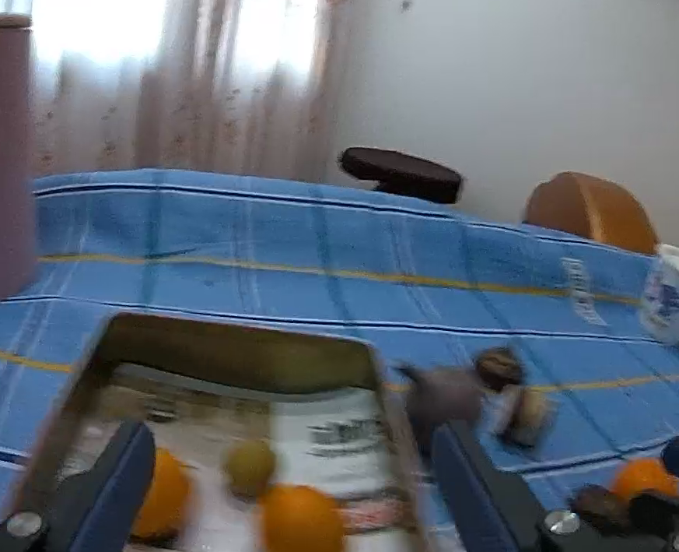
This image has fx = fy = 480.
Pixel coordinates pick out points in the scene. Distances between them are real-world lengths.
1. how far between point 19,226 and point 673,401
57.7 centimetres
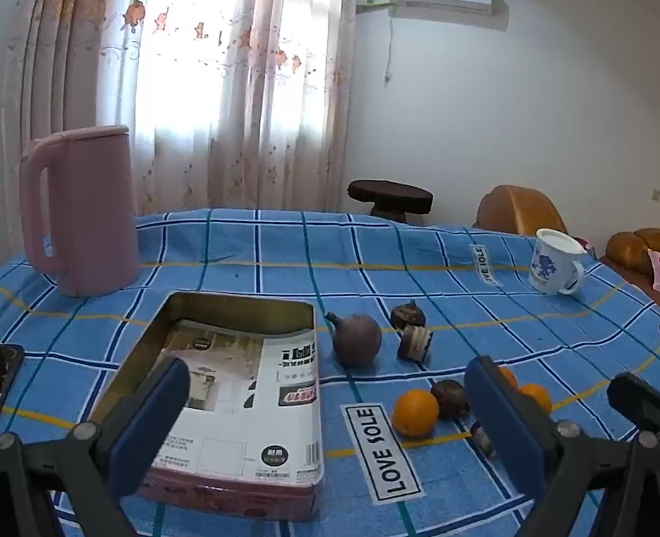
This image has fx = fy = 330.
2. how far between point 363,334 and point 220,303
14.4 centimetres
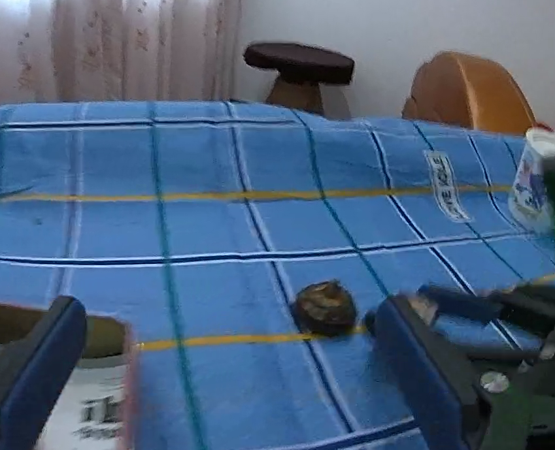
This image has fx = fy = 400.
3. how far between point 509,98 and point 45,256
146.8 centimetres
